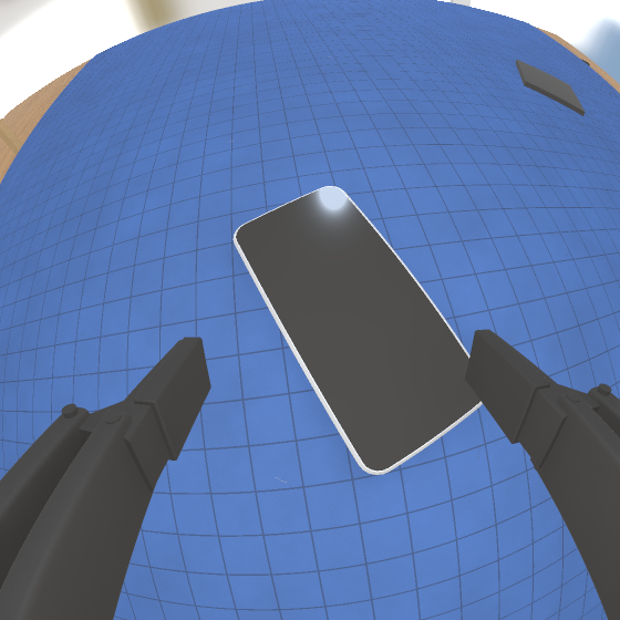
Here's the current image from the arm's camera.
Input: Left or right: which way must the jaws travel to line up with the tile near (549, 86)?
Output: Hmm, right.
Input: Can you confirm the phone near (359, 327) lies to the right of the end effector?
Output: yes
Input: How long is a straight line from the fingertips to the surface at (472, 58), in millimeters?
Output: Around 430 mm, I'd say.
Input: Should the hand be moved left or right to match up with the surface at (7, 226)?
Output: My answer: left.
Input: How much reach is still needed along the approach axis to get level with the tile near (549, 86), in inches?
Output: 9.0 in or so.
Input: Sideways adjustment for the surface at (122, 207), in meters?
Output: Around 0.151 m to the left.
